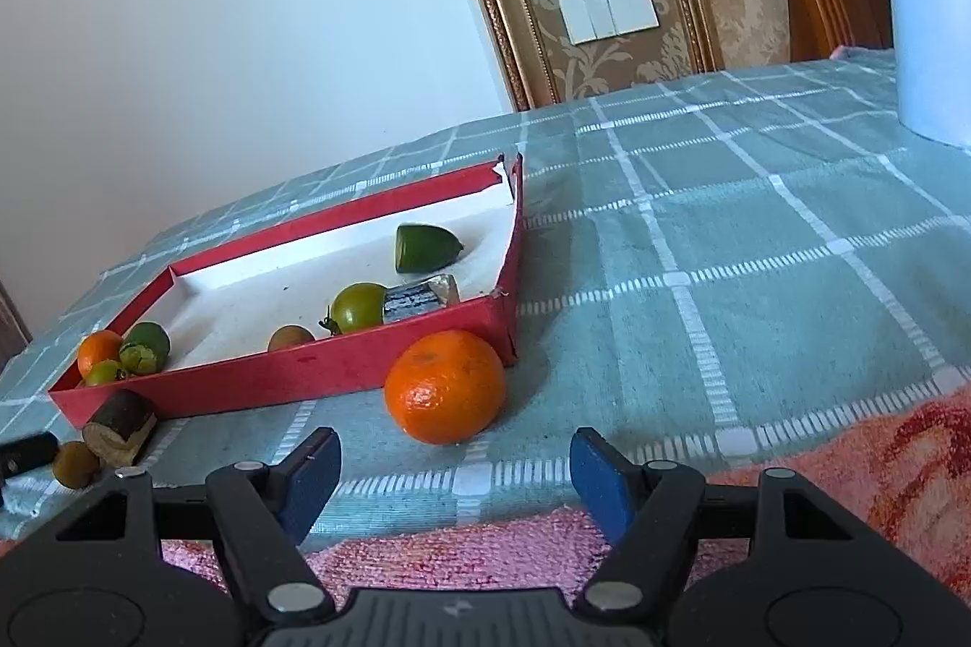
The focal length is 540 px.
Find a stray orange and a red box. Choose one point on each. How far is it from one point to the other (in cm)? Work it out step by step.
Stray orange: pixel (447, 383), depth ≈ 18.7 cm
Red box: pixel (335, 363), depth ≈ 23.5 cm
Offset across the image ≈ 5.0 cm
Depth offset = 23.5 − 18.7 = 4.8 cm
Distance = √(offset across the image² + depth offset²) = √(5.0² + 4.8²) = 6.9 cm
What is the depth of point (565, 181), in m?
0.401
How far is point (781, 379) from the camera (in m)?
0.169
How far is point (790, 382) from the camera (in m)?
0.166
